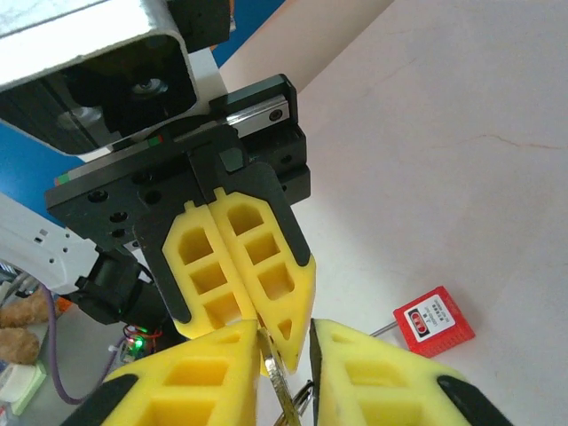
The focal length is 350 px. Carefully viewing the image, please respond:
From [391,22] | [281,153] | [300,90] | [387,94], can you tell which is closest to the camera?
[281,153]

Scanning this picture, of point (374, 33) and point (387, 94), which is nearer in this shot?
point (387, 94)

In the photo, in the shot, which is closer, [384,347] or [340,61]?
[384,347]

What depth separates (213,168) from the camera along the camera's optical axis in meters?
0.123

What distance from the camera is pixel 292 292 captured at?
115 millimetres

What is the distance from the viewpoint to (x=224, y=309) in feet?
0.390

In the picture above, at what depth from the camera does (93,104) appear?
0.085 metres

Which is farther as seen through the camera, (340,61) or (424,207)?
(340,61)

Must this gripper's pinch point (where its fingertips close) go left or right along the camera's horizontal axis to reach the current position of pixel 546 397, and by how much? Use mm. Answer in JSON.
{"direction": "right", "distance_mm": 158}

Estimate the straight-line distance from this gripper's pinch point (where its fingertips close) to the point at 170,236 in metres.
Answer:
0.051

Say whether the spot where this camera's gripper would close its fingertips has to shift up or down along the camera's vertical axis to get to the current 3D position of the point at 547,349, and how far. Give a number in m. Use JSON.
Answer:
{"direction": "down", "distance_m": 0.054}

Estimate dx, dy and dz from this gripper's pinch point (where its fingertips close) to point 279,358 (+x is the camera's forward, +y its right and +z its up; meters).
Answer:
(0.013, -0.002, -0.011)

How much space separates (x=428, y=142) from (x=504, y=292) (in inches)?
7.59

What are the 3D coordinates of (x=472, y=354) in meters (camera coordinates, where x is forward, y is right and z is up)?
(0.246, 0.136, -0.101)

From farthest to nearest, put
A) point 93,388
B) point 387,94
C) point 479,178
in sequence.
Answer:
point 93,388, point 387,94, point 479,178

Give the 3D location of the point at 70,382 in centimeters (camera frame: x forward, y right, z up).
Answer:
(55.3, -34.0, -27.3)

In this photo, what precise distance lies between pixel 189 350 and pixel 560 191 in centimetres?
31.4

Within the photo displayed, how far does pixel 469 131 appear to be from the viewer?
0.362 metres

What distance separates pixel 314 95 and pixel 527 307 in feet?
1.627

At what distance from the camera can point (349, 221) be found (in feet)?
1.307

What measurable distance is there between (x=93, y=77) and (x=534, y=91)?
401 millimetres

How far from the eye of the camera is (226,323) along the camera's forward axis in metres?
0.125

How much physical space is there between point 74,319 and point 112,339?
0.115 metres

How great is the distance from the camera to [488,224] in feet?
0.960

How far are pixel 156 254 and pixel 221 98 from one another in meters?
0.067

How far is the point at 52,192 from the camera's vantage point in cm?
12.0

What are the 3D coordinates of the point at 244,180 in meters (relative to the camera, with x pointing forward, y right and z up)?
(0.122, -0.013, 0.011)
